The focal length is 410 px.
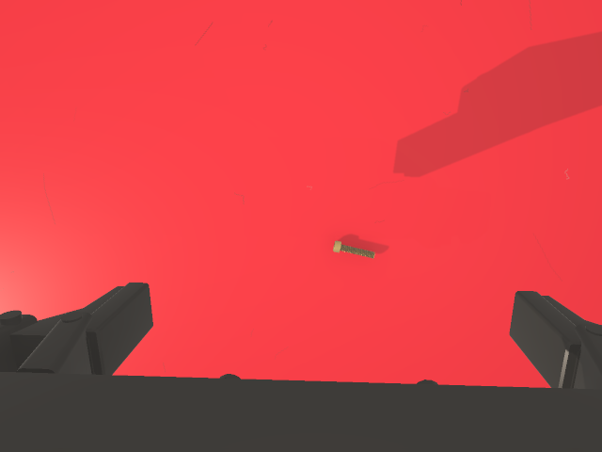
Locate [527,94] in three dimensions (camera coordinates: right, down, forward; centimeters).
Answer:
(8.6, -5.0, 15.3)

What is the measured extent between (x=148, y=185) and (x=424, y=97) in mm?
117

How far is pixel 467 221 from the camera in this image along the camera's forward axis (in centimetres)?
16.4

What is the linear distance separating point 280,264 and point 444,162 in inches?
3.10

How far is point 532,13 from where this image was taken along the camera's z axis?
5.78 inches

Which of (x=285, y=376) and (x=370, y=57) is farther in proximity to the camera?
(x=285, y=376)

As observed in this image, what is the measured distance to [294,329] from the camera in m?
0.180

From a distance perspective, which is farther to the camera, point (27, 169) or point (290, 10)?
point (27, 169)

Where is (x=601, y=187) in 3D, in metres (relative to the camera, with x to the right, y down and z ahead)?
(0.119, -0.015, 0.158)

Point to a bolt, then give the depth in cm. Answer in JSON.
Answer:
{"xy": [352, 250], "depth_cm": 16.7}

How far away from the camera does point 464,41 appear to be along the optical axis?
0.494 feet

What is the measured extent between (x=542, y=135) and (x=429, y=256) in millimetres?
64

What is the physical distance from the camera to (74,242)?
17.9 centimetres

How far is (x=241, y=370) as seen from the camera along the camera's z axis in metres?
0.186

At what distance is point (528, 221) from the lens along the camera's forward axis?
0.163 m

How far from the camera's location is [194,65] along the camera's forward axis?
0.525 feet

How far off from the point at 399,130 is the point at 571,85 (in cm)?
6.6
